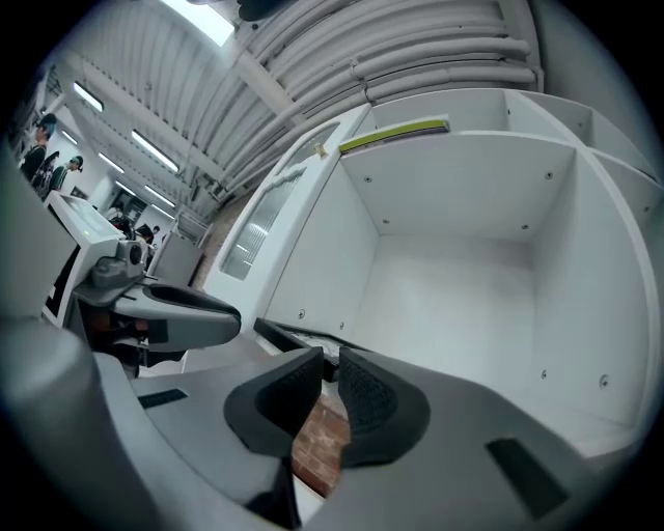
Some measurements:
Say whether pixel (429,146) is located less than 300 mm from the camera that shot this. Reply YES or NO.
YES.

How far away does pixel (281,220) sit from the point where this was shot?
215 mm.

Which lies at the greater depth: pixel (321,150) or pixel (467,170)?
Pixel (321,150).

